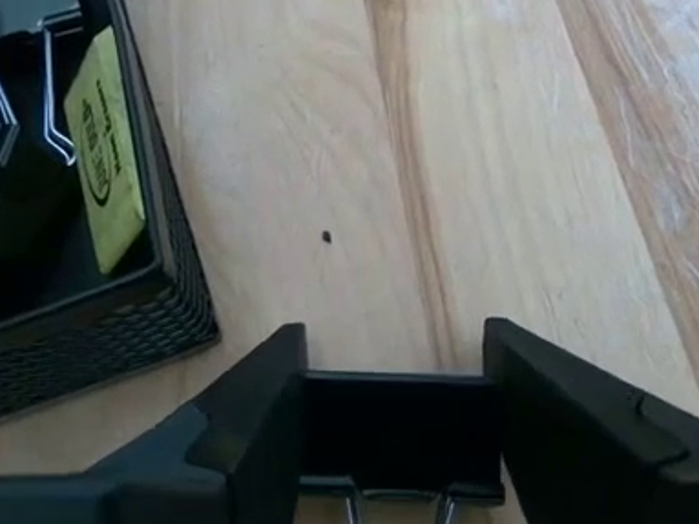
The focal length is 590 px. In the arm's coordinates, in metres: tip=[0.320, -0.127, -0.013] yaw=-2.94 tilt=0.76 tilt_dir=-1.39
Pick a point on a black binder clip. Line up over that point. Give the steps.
Black binder clip: pixel (400, 439)
Going straight down, the gripper lands at: (389, 342)
Error right in the image ≈ 0.000 m
Error up in the image ≈ -0.018 m
Image right, in the arm's axes = (cos(yaw), sin(yaw)) = (cos(-2.94), sin(-2.94)) = (-0.980, -0.200)
Image up, in the arm's axes = (-sin(yaw), cos(yaw)) = (0.200, -0.980)
Move = error right × image right + error up × image up = 0.000 × (-0.980, -0.200) + (-0.018) × (0.200, -0.980) = (-0.004, 0.018) m
Target = tip + move = (0.320, -0.127) + (-0.004, 0.018) = (0.316, -0.109) m
Distance to move = √((-0.004)² + 0.018²) = 0.018 m
Lined up to begin with (within 0.02 m)? 0.018 < 0.02, so yes
